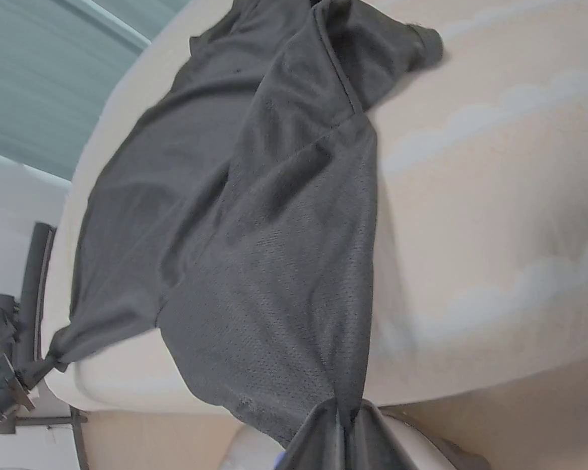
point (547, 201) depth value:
7.2 centimeters
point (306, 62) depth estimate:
15.1 centimeters
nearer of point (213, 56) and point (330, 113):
Point (330, 113)
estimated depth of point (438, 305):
8.9 centimeters
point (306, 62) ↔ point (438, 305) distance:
15.7 centimeters
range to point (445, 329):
8.6 centimeters
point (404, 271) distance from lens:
10.0 centimeters
